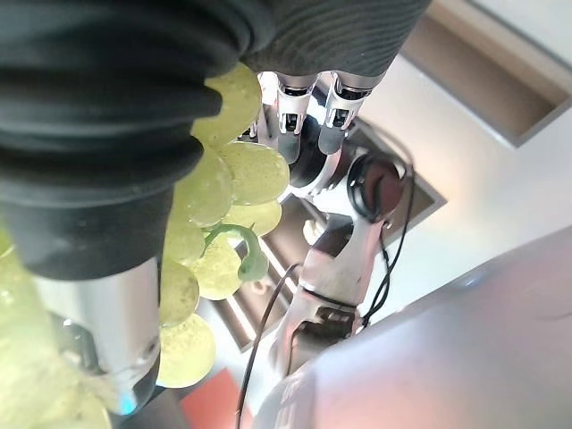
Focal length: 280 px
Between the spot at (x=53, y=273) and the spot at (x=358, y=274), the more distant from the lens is the spot at (x=358, y=274).
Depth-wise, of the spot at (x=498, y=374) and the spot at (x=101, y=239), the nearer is the spot at (x=101, y=239).
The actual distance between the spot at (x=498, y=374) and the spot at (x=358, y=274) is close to 222 millimetres.
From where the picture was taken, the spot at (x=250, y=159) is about 120 millimetres away.
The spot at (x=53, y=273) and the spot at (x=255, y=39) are 75 millimetres apart.
